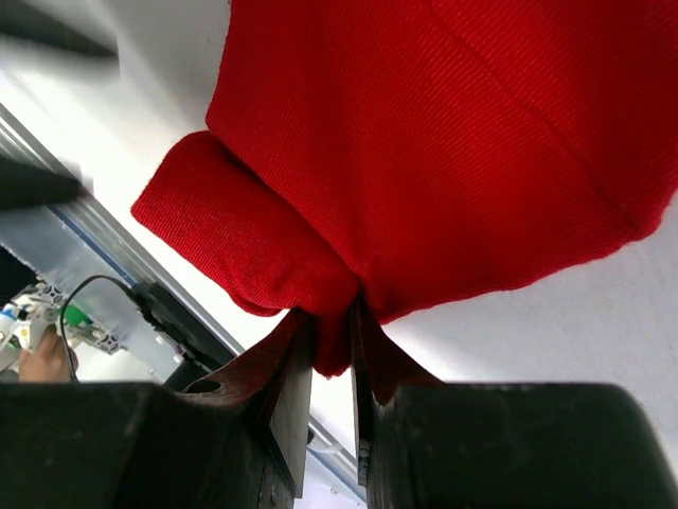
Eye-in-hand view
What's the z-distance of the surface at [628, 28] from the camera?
Roughly 2.2 in.
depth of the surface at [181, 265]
Roughly 9.8 in.
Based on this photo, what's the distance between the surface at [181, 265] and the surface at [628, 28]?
Roughly 9.4 in.
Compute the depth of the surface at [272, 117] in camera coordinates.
Roughly 4.1 in.
